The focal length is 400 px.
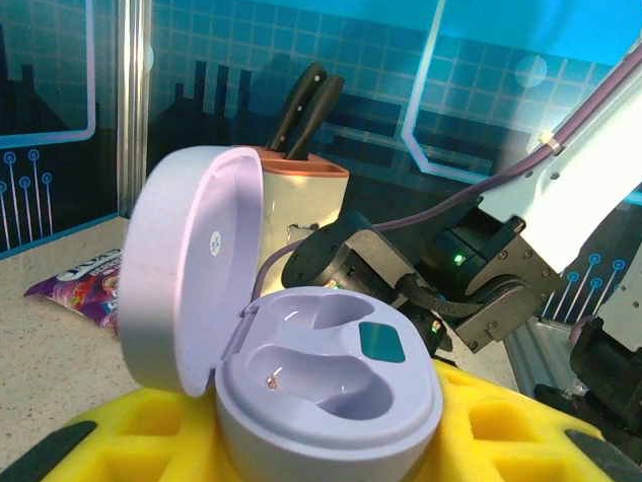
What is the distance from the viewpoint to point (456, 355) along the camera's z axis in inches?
20.86

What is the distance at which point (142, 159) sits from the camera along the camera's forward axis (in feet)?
2.525

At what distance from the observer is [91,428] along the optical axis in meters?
0.061

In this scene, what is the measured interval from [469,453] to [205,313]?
48mm

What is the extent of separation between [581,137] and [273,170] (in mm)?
296

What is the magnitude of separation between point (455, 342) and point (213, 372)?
1.807 ft

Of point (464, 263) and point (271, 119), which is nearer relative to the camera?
point (464, 263)

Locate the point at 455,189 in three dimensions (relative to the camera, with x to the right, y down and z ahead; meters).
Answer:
(0.223, -0.086, 0.652)

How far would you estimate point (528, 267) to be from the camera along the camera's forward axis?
0.830 feet

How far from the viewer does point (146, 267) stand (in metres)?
0.048

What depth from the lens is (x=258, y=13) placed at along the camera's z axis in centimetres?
64.0

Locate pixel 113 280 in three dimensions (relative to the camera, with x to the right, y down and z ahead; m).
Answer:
(-0.251, 0.048, 0.475)

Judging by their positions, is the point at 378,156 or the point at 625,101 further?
the point at 378,156

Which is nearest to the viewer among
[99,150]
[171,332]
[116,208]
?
[171,332]

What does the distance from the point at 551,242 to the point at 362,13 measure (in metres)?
0.505

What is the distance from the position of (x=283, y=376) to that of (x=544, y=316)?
0.737 meters

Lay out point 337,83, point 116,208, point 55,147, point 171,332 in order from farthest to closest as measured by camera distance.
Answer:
point 116,208 → point 55,147 → point 337,83 → point 171,332

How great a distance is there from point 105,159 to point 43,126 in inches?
5.55

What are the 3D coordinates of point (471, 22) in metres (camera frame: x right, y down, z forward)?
(0.221, -0.321, 0.574)

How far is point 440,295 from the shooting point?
0.268 metres

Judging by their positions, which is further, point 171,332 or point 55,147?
point 55,147

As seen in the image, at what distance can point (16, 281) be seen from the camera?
1.637 ft

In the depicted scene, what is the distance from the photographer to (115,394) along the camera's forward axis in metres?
0.369
